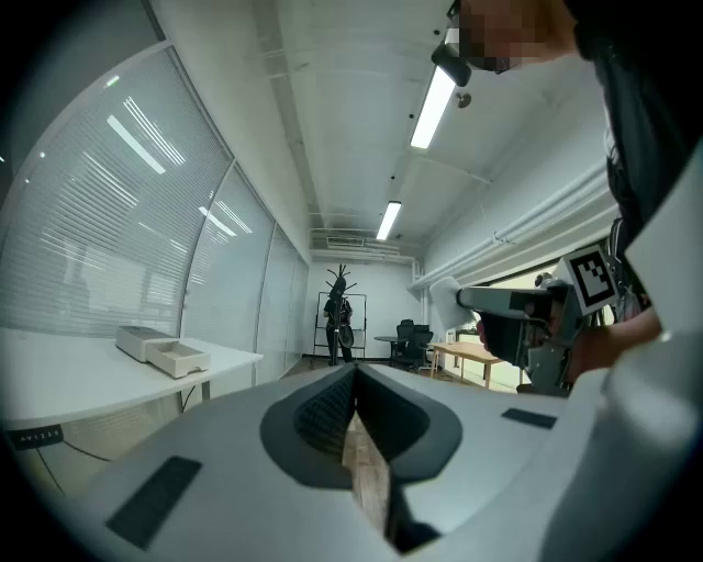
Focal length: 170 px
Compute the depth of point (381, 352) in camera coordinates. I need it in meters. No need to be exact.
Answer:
3.9 m.
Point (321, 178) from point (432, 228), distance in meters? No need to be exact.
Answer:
2.6 m.
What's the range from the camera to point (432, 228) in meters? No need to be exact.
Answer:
3.5 m.
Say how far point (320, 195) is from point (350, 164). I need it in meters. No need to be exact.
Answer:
0.9 m.
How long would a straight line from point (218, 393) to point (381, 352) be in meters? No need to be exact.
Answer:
3.5 m.
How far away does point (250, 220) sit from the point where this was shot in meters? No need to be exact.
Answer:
1.5 m.
